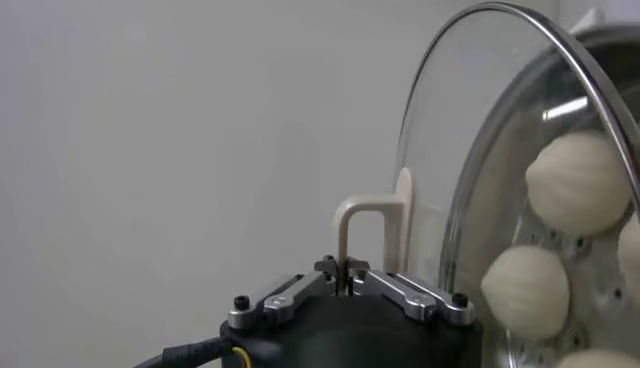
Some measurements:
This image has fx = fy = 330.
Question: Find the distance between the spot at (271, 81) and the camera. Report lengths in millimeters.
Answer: approx. 624 millimeters

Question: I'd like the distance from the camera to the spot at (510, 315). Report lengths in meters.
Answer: approx. 0.300 meters

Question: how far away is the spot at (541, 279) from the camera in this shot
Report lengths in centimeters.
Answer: approx. 29.1 centimeters

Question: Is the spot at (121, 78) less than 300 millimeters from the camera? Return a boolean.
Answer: false

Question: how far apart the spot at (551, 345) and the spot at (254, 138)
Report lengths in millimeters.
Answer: approx. 505 millimeters

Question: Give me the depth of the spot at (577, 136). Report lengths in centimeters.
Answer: approx. 27.6 centimeters

